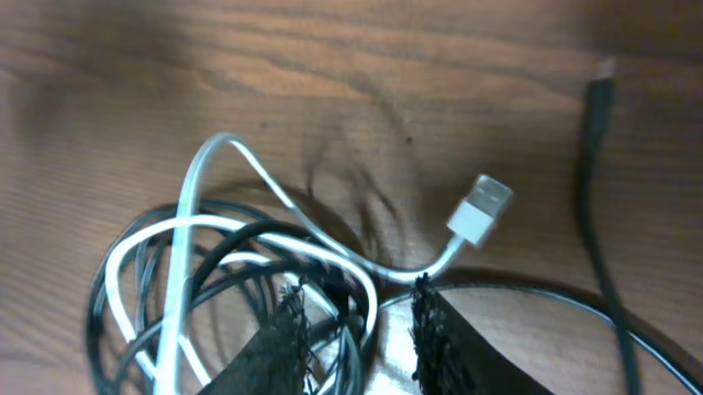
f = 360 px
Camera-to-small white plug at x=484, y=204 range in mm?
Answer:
149 millimeters
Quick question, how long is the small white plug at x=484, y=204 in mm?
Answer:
28 millimeters
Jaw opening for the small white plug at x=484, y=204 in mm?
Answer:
15 millimeters
